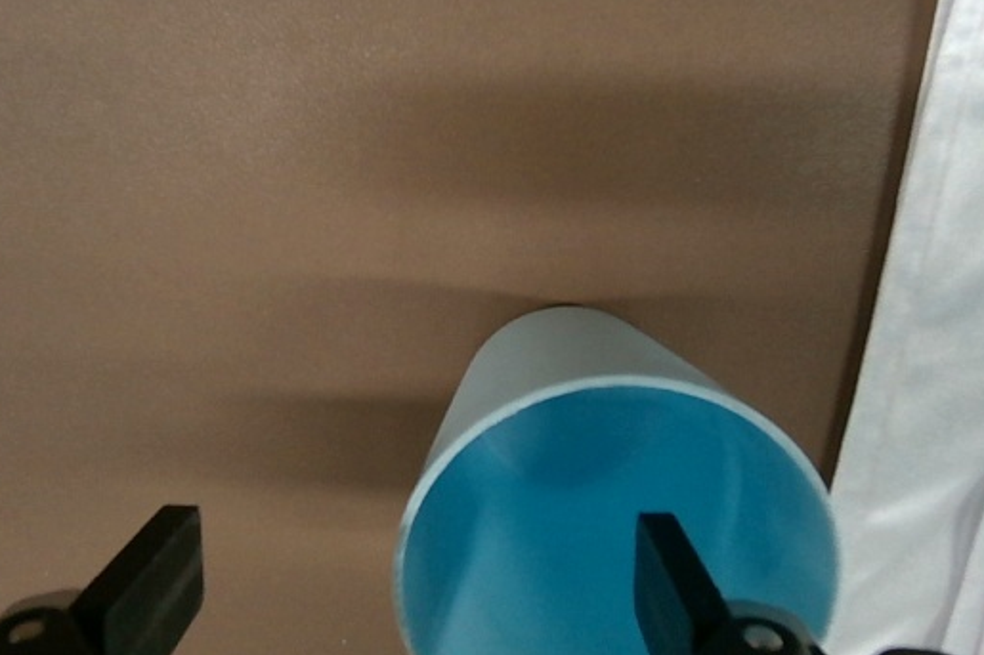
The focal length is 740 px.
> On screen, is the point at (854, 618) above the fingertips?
no
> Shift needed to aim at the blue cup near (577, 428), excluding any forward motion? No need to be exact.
0.04 m right, 0.01 m up
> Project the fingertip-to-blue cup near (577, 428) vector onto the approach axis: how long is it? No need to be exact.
roughly 0.04 m
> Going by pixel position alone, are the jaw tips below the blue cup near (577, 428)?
yes
